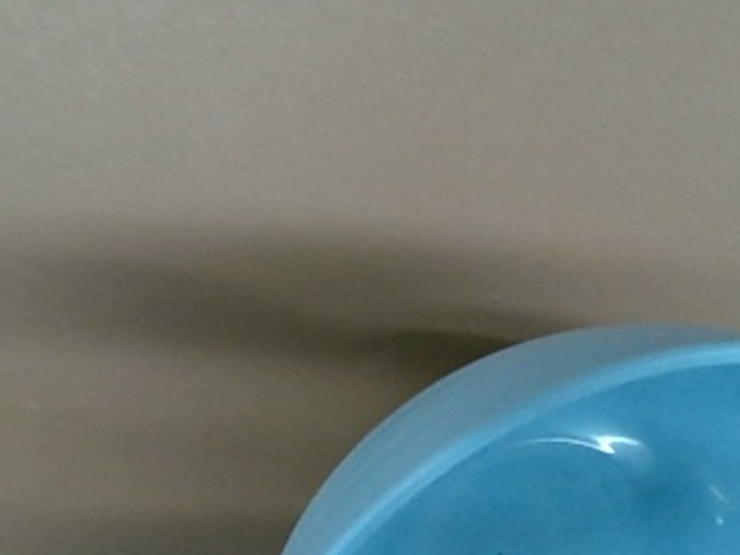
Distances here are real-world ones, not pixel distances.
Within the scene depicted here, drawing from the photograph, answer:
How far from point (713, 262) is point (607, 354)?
15.3cm

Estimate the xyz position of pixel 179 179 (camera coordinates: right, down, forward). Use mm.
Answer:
(-51, -26, 239)

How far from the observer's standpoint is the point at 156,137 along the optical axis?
235mm

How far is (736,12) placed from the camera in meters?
0.252

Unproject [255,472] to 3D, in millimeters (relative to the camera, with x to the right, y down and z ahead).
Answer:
(-34, 58, 259)

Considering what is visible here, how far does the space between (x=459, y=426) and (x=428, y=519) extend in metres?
0.063

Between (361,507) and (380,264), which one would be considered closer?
(361,507)

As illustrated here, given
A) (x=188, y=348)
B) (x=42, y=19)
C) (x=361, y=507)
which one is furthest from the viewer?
(x=188, y=348)

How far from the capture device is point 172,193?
0.239 m

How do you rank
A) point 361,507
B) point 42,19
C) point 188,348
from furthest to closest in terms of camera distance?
point 188,348 > point 42,19 > point 361,507

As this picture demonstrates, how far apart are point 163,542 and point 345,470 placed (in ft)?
0.444

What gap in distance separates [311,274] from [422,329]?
36mm

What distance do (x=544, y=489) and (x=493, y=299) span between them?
84 millimetres

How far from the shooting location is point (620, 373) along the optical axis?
121 millimetres

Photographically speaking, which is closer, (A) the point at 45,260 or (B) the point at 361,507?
(B) the point at 361,507

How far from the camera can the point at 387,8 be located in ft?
0.781

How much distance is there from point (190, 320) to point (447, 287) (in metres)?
0.073

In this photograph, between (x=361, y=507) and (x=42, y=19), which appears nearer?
(x=361, y=507)

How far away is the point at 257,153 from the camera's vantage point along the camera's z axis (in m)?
0.241

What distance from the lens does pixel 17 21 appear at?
225mm

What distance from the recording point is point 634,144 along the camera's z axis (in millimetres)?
256

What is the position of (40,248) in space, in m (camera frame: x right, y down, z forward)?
(-0.089, -0.008, 0.237)

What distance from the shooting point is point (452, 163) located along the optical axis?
9.81 inches
